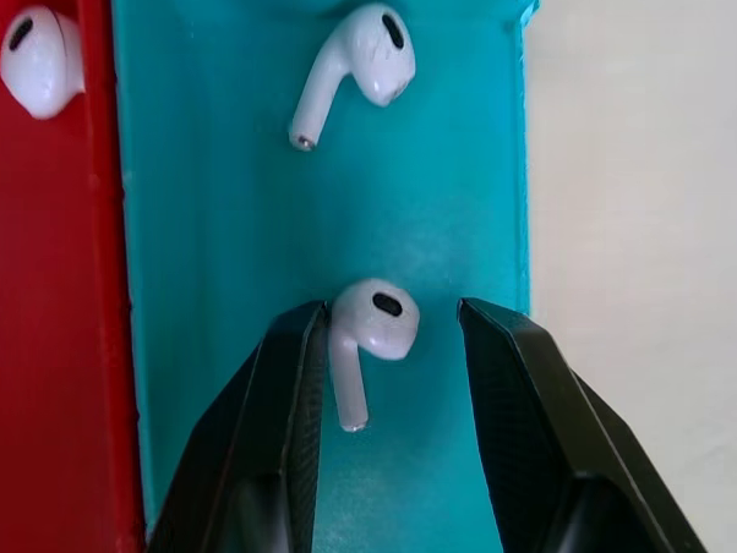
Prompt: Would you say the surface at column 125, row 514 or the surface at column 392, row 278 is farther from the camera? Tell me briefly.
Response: The surface at column 392, row 278 is further away.

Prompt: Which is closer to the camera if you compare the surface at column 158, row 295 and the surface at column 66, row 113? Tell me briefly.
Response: The surface at column 158, row 295 is the nearer one.

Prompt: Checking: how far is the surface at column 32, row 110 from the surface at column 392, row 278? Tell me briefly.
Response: Around 87mm, point to point.

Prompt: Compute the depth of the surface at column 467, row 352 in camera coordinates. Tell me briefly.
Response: Estimated at 92mm.

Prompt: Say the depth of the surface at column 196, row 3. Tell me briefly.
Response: 94mm or so.

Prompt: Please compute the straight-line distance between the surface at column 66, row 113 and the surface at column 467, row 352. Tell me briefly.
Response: I'd say 105mm.

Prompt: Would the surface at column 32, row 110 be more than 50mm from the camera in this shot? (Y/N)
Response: Y

